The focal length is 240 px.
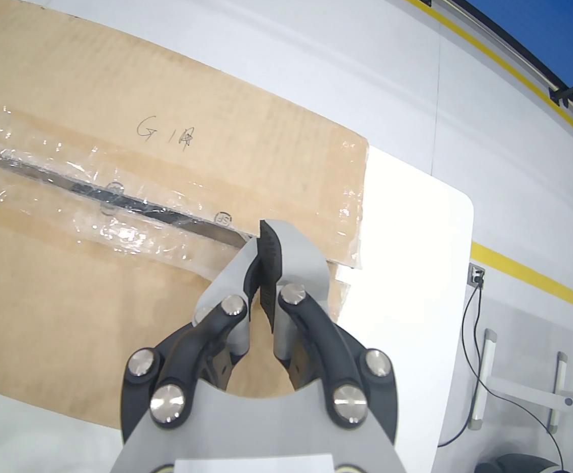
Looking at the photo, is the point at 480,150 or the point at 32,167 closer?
the point at 32,167

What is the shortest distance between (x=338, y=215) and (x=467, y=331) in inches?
55.46

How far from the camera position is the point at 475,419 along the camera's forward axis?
1.13 m

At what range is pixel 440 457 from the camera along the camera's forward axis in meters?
1.07

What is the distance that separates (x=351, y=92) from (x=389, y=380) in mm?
1423

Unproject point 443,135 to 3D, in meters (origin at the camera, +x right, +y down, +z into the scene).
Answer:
(0.871, -0.547, 1.390)

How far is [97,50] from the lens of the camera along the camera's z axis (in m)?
0.14

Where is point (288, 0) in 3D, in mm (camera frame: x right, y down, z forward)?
(7, -1258, 1236)

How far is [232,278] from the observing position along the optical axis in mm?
100

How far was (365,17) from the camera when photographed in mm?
1394

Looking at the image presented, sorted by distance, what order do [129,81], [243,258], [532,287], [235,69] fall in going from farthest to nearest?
1. [532,287]
2. [235,69]
3. [129,81]
4. [243,258]

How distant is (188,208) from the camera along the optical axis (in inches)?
5.51

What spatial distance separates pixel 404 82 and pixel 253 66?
34.42 inches

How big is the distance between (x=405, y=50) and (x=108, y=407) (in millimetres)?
1957

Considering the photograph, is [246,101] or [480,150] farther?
[480,150]

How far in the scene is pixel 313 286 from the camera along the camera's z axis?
0.325 ft

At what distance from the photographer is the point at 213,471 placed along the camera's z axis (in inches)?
2.02

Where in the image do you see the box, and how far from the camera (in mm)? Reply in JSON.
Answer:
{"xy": [107, 110], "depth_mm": 137}
